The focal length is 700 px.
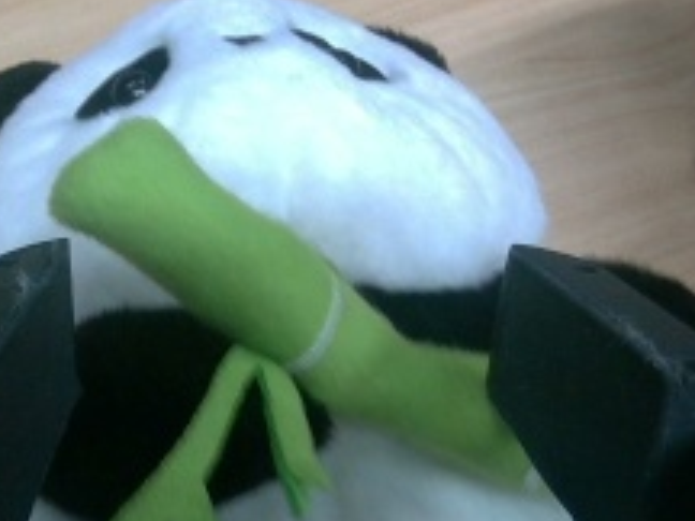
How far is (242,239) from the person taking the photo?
0.123 metres

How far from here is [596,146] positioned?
0.289 m

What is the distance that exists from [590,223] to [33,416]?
228 mm

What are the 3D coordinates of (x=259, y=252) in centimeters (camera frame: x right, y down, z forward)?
(-1.6, -0.1, 12.3)

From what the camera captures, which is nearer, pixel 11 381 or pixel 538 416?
pixel 11 381

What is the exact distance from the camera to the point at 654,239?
0.269 metres

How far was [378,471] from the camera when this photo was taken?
0.129 meters

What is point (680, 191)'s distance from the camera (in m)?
0.283

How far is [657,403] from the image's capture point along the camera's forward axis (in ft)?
0.246

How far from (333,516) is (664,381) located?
7.0 centimetres

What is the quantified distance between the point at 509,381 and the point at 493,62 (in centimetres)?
22.9

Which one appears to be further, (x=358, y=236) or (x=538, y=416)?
(x=358, y=236)

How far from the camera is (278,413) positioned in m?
0.120

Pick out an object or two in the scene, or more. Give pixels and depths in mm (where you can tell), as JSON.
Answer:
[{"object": "panda", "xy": [297, 91]}, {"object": "green bamboo stalk", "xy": [249, 262], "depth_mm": 122}]

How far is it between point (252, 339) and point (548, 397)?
5.3cm

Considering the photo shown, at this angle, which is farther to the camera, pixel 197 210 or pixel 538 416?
pixel 197 210

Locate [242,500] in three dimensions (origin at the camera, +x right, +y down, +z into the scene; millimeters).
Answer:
(-19, 43, 124)

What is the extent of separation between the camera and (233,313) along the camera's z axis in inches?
4.88
